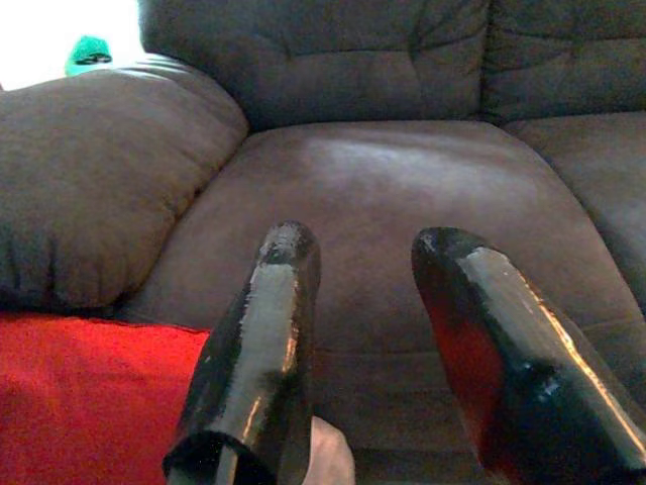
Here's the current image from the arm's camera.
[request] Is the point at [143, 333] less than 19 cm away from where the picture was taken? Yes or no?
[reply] no
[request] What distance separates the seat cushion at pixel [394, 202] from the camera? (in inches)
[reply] 18.3 in
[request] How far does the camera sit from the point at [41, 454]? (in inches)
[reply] 10.5 in
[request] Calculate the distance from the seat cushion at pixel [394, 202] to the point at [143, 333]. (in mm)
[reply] 289 mm
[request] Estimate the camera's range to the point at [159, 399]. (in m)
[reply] 0.276 m
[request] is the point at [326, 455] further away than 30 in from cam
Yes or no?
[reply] no
